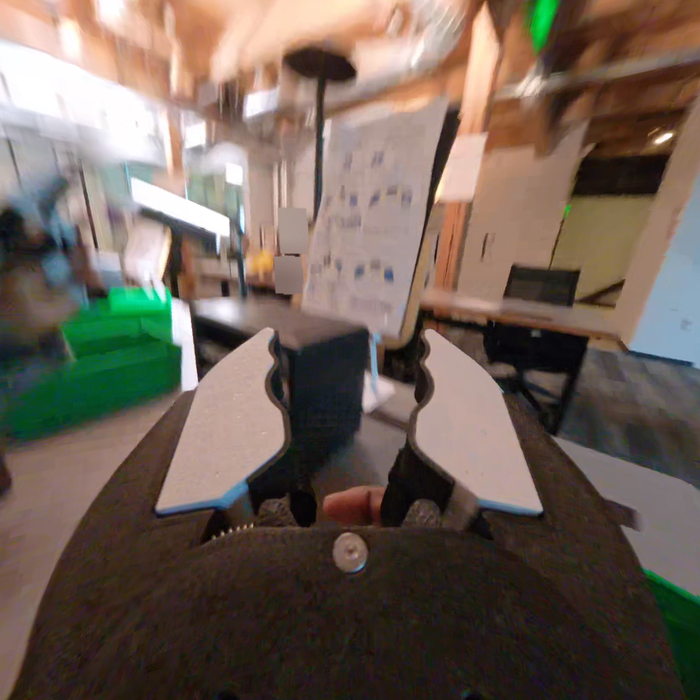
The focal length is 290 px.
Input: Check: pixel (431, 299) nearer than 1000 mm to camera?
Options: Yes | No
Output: No
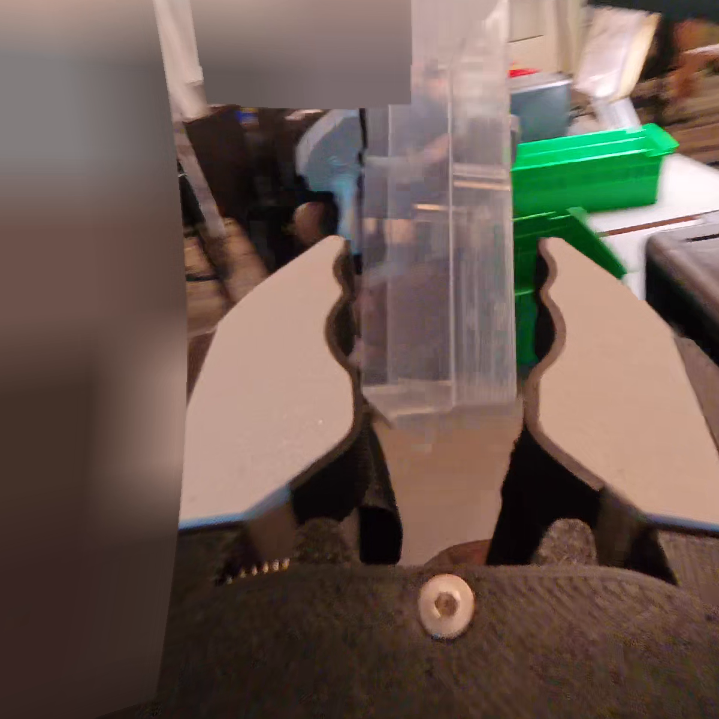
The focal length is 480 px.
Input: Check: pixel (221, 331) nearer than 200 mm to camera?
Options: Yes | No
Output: Yes
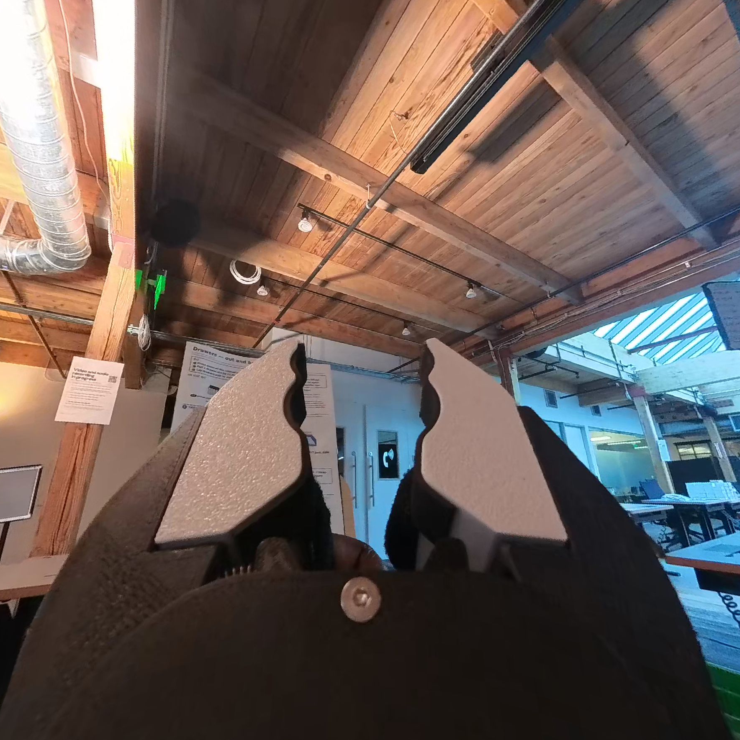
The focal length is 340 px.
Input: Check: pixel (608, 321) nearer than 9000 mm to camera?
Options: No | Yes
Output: Yes
